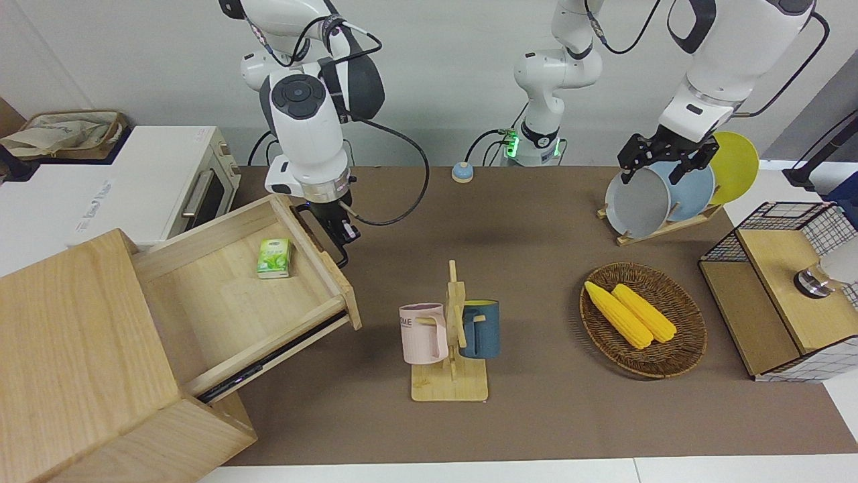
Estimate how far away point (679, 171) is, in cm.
75.0
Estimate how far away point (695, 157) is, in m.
0.735
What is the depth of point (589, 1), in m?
0.979
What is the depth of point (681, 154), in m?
0.690
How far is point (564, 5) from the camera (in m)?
1.011
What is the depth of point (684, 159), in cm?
70.6
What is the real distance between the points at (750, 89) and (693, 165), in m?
0.186
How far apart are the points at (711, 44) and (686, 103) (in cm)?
7.7
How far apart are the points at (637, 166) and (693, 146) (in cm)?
9.1
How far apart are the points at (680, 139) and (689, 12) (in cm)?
17.8
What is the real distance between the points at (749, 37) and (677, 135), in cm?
16.4
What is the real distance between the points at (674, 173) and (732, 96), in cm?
21.5
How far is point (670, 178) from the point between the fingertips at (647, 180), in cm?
4.3
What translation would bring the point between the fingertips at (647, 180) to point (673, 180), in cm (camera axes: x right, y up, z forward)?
4.4, -0.1, -0.7
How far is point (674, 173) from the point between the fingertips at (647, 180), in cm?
4.6
